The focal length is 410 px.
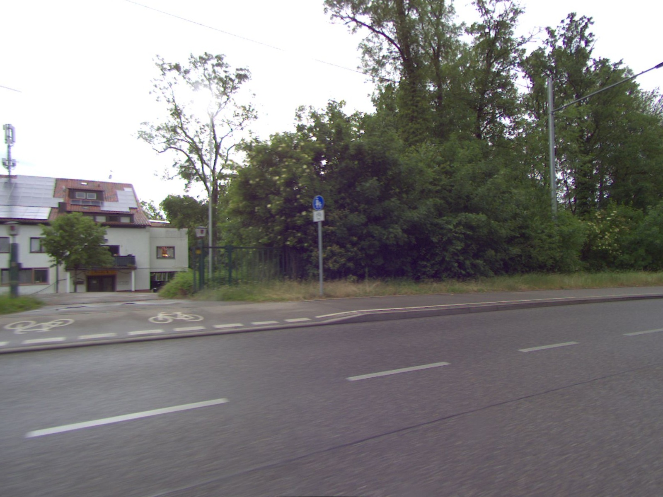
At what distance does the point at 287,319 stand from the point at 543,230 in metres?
16.2

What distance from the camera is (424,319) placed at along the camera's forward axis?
8.45m

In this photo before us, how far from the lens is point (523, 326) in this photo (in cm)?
779

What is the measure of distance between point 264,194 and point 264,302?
5.99 meters

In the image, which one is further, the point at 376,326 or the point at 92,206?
the point at 92,206

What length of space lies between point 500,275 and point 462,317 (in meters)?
9.08

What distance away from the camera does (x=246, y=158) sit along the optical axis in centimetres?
1443

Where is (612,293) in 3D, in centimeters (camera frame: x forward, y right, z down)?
(1316, 897, 137)

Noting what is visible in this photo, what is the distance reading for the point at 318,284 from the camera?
45.0ft

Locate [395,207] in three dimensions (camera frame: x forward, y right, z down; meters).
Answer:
(15.50, 2.40, -1.49)

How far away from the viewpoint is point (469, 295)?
1210 cm

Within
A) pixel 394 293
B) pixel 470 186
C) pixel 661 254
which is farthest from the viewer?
pixel 661 254

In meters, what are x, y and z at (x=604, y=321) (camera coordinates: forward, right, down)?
(8.65, 5.73, 1.47)

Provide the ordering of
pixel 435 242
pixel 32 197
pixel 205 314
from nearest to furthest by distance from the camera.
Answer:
pixel 205 314
pixel 435 242
pixel 32 197

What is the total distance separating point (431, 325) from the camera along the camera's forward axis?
7810mm

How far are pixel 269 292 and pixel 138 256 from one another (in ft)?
120

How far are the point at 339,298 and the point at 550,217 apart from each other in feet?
49.0

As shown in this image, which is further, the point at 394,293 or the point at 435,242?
the point at 435,242

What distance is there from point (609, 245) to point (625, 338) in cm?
2473

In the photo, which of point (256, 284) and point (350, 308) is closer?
point (350, 308)

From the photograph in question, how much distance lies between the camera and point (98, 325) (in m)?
6.95

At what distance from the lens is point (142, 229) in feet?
142

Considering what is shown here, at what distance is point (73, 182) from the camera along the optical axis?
52843 millimetres
